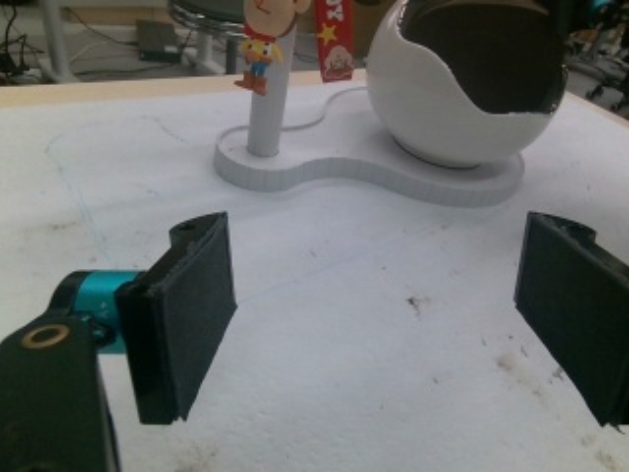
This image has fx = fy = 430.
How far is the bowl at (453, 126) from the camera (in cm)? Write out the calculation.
Physical size ≈ 12.6 cm
Edge pixels: (368, 83), (565, 83)
Size in pixels = 565 - 368 = 197 px
Distance from the camera = focal length × physical size / size in pixels = 430 × 12.6 / 197 = 27.5 cm
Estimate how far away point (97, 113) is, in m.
0.286
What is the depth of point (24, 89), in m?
0.305
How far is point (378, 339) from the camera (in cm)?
19.4
